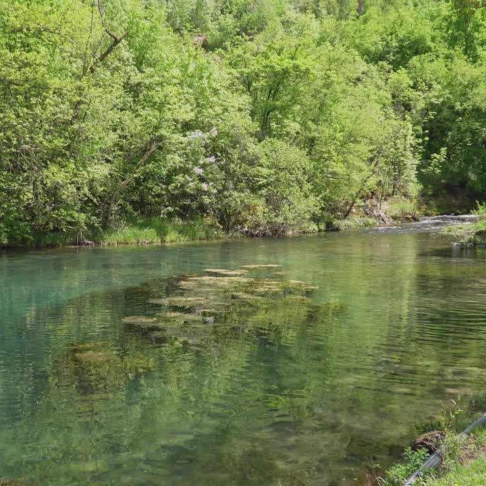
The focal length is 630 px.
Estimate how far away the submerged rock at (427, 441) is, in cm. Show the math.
Edges: (411, 443), (443, 443)
Actual span ≈ 31.3 cm
Span in the image = 443 - 411 = 32 px
Depth = focal length · actual span / span in the image = 630 · 31.3 / 32 = 616.2 cm
